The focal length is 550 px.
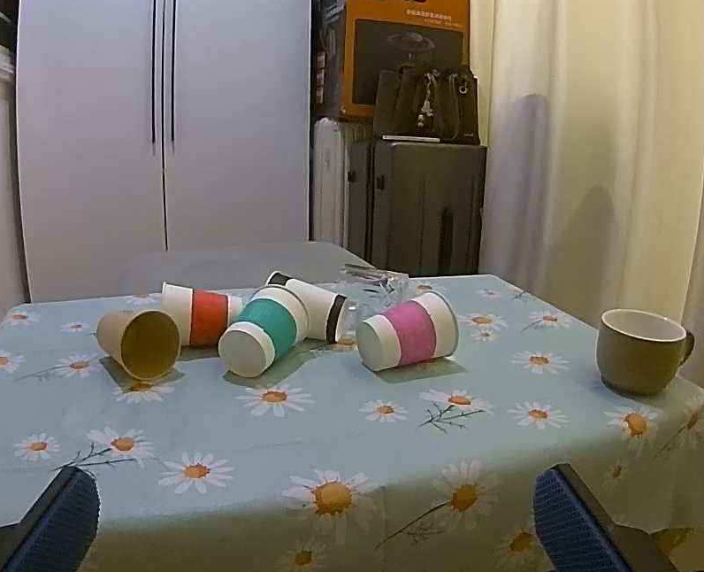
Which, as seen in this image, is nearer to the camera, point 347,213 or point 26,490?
point 26,490

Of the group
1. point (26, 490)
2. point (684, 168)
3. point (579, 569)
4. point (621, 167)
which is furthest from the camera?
point (621, 167)

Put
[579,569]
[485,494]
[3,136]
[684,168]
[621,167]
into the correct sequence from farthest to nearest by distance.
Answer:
[3,136] → [621,167] → [684,168] → [485,494] → [579,569]

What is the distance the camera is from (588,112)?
47.76 inches

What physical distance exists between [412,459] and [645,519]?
0.990 ft

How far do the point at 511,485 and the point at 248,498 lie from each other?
0.686 ft

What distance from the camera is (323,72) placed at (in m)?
1.766

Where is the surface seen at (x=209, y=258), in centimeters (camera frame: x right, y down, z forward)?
(-29.8, -5.8, 112.0)

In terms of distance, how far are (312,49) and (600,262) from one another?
4.010 ft

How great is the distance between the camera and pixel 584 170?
1.253 m

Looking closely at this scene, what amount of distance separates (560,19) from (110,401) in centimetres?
129.5

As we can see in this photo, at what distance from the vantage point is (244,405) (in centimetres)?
48.3

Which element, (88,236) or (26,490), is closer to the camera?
(26,490)

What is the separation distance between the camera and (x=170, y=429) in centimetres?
43.3

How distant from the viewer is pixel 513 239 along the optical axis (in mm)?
1444

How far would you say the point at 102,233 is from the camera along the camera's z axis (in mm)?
1706

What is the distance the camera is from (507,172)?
1.443 meters

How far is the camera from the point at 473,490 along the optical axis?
0.397m

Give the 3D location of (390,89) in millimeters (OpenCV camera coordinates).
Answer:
(116, -572, 1525)

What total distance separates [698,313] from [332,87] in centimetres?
126.7

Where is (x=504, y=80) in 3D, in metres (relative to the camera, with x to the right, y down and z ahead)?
(0.428, -0.575, 1.412)

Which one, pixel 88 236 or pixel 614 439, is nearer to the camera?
pixel 614 439

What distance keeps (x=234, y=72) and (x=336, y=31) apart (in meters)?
0.370
